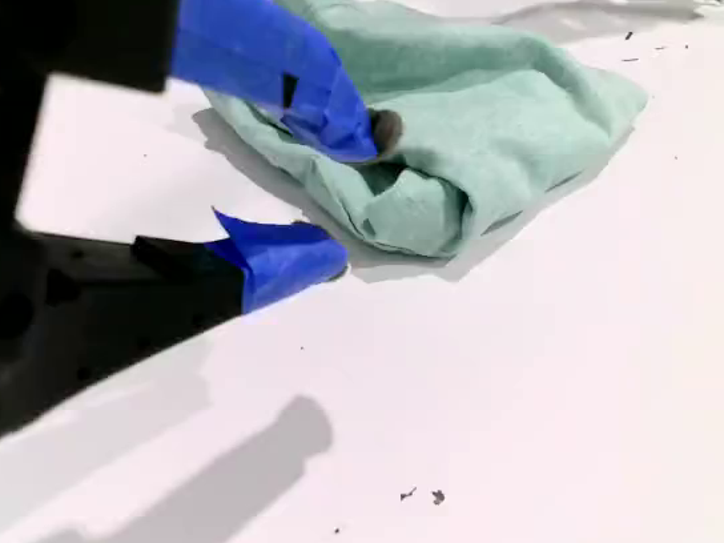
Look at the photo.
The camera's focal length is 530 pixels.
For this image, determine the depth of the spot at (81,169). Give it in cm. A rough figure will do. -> 19 cm or so.
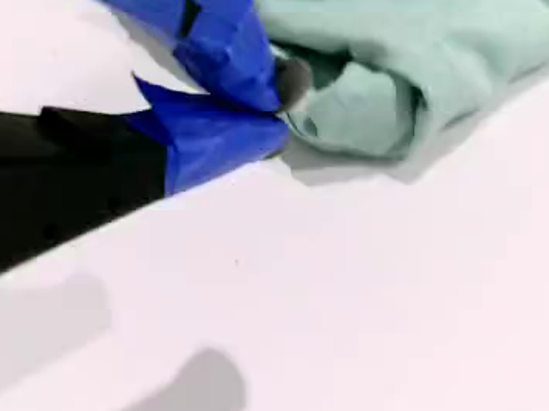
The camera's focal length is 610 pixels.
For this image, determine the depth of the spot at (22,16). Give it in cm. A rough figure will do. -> 21 cm or so.
